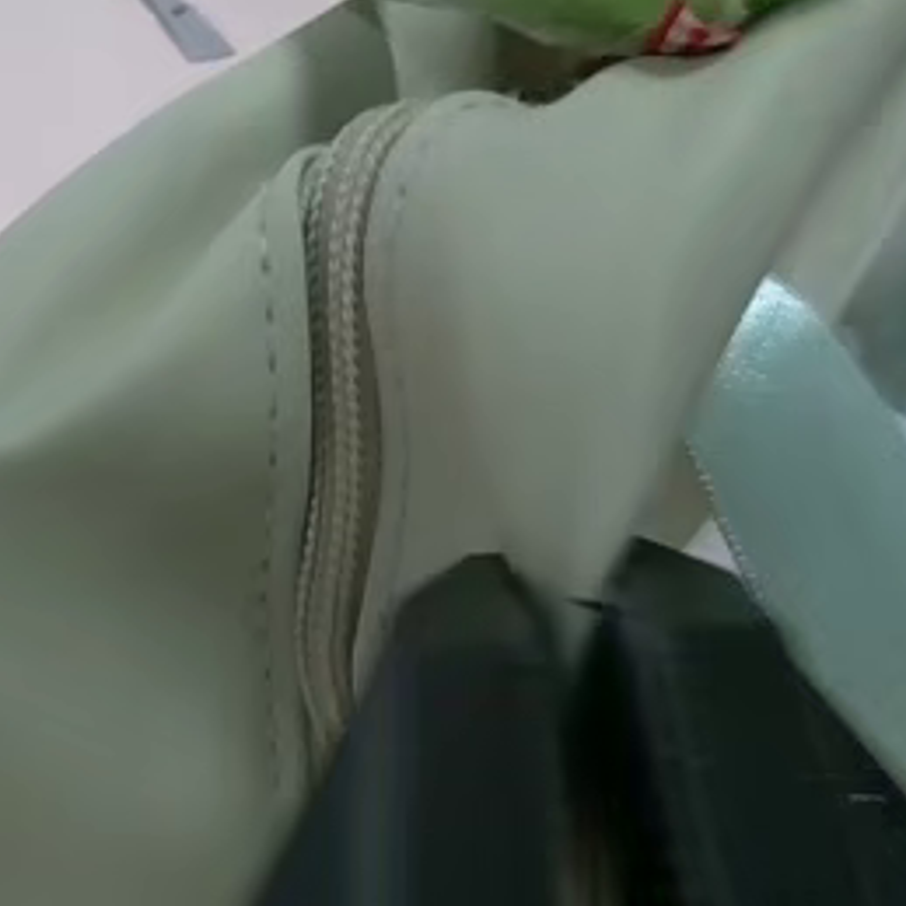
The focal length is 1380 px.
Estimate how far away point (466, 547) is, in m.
0.11
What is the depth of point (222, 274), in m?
0.11
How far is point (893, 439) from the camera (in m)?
0.12
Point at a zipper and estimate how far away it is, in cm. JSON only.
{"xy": [337, 201], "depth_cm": 10.9}
